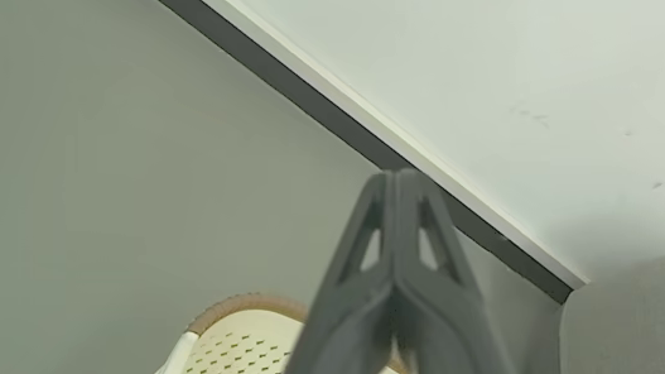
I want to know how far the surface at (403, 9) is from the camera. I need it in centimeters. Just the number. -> 65
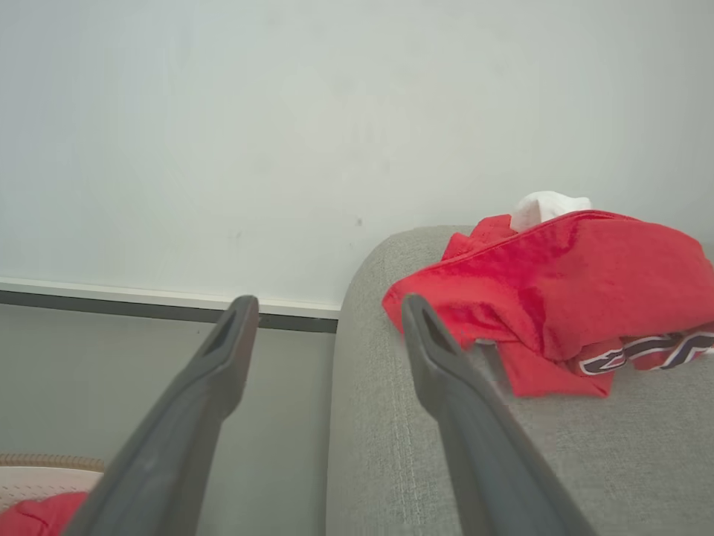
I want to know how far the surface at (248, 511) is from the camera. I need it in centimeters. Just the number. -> 45
